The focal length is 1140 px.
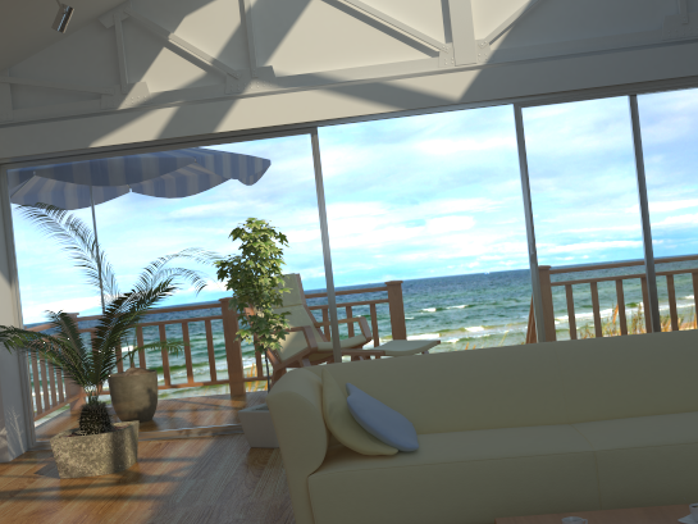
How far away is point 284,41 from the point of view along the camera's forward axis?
7512 mm

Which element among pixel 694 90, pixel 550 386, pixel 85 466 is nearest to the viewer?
pixel 550 386

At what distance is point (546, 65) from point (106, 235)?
3086mm

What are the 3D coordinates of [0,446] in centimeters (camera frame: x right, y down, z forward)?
(-226, 120, 723)

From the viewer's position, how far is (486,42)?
741 cm

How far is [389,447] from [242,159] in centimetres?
352

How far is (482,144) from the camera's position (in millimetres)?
14008

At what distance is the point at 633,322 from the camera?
24.5 feet

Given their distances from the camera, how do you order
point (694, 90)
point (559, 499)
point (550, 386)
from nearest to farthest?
point (559, 499)
point (550, 386)
point (694, 90)

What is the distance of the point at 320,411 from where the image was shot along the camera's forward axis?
448 centimetres

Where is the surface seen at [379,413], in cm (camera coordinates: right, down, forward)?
(12, 60, 457)

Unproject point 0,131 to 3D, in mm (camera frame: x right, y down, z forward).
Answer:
(-2347, -882, 7482)

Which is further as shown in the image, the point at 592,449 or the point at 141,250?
the point at 141,250

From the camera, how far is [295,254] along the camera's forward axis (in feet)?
24.8

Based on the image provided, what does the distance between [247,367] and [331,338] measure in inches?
23.2

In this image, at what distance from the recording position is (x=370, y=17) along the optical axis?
7.49m

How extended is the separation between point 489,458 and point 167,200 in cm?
383

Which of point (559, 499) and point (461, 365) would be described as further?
point (461, 365)

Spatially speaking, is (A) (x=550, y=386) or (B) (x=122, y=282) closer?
(A) (x=550, y=386)

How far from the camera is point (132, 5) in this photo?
7537mm

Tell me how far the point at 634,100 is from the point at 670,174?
0.52m

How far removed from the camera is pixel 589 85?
736 cm

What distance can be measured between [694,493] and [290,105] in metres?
3.98
